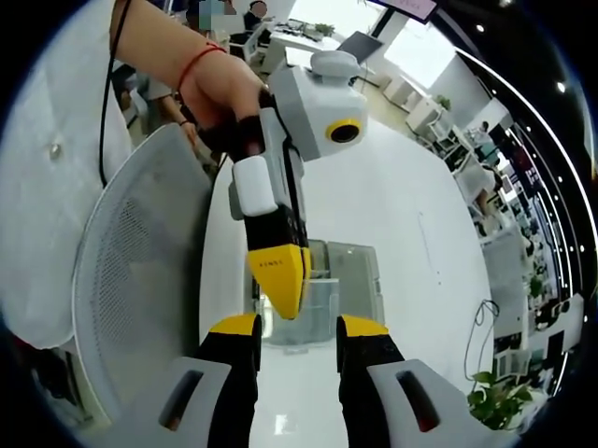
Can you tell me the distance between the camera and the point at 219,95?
11.4cm

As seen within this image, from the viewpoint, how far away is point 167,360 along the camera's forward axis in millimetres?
167

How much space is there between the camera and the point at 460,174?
149.6 cm

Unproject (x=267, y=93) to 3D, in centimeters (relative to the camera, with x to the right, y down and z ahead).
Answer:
(-2.3, -9.8, 11.8)

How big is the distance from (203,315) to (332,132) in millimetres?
282

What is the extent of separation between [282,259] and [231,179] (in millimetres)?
308

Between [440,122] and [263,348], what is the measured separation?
388.1cm

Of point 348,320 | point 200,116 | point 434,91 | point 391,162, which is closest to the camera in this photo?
point 348,320

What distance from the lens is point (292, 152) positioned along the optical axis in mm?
155

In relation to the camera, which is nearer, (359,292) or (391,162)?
(359,292)

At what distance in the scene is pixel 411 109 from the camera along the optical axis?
3.420 meters

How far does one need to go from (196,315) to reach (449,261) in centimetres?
71.6

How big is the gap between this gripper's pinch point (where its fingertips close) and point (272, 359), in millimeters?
193

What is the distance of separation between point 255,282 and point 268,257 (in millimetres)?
172

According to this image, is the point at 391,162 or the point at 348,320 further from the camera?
the point at 391,162

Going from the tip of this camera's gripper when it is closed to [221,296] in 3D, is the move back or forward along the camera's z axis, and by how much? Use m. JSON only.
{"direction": "forward", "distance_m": 0.144}

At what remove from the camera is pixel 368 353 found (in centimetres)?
6.3

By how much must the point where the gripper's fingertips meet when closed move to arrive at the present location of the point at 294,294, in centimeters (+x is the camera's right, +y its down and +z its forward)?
(-0.7, -2.3, -1.6)

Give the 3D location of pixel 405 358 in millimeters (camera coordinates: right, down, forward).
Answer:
(235, 289, 319)

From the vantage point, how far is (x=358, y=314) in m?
0.306

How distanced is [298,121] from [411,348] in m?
0.481

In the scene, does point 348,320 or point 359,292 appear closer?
point 348,320

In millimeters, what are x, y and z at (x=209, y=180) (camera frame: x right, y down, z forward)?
(-172, -91, 343)

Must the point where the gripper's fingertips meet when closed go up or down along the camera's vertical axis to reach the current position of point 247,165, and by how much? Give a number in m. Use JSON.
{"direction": "up", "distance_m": 0.095}

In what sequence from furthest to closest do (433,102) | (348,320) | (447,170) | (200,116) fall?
(433,102), (447,170), (200,116), (348,320)

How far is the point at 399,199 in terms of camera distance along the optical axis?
0.536 meters

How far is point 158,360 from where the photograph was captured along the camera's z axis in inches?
5.99
